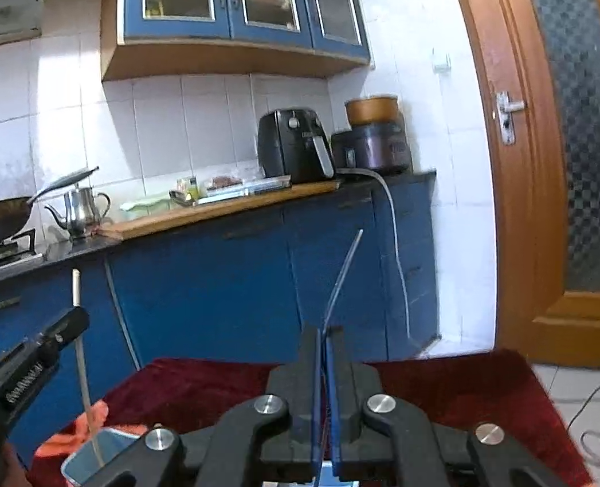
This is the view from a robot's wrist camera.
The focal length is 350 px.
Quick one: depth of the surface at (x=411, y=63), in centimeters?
approximately 130.4 cm

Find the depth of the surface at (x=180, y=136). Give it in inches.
approximately 48.2 in

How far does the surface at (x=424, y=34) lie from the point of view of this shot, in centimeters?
approximately 121.5 cm

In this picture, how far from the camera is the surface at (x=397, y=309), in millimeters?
approximately 1295 mm

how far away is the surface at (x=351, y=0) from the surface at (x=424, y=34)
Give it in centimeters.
approximately 39.7 cm

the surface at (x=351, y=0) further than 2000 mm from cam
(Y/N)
N

